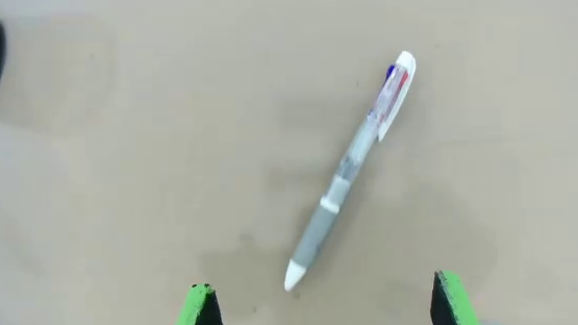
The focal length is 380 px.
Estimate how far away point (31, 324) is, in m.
0.216
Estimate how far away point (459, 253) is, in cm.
21.2
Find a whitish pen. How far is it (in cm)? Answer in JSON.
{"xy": [351, 177], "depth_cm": 20.0}
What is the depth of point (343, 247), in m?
0.211
